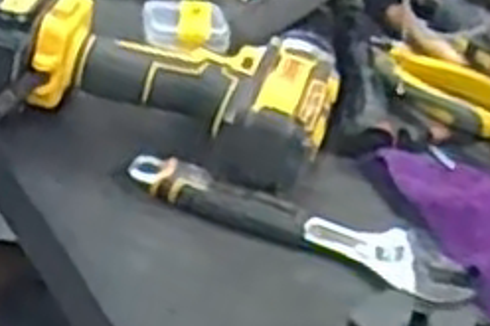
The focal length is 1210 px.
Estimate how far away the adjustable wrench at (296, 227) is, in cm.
69.3
